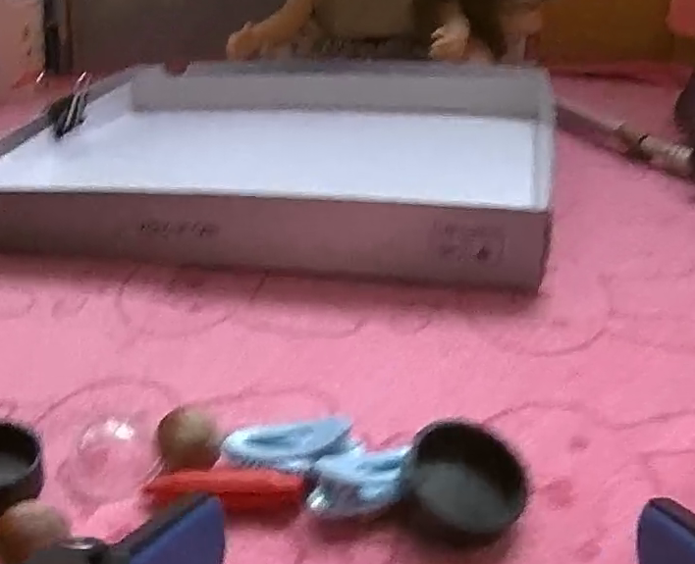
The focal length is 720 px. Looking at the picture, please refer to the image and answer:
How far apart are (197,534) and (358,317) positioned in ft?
0.524

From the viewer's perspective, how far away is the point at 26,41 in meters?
0.608

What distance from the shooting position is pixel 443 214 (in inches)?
10.83

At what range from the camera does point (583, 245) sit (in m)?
0.316

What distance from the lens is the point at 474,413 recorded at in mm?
225

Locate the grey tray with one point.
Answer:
(248, 232)

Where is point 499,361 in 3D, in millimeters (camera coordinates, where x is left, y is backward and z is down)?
(-52, -248, 27)

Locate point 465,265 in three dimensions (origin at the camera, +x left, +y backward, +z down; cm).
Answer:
(-4.6, -28.4, -0.7)

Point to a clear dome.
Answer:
[111, 453]

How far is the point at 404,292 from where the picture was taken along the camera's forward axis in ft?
0.949

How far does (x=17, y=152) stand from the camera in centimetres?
40.3

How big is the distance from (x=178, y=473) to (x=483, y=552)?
0.282ft

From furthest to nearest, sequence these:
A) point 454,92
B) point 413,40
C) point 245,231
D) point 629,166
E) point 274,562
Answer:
point 413,40 → point 454,92 → point 629,166 → point 245,231 → point 274,562

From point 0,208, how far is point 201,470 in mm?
200

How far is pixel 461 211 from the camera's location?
0.273 metres

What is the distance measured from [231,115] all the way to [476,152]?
18.0 cm

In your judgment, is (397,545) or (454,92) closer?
(397,545)

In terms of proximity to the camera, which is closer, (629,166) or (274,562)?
(274,562)

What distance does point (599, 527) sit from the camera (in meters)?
0.181
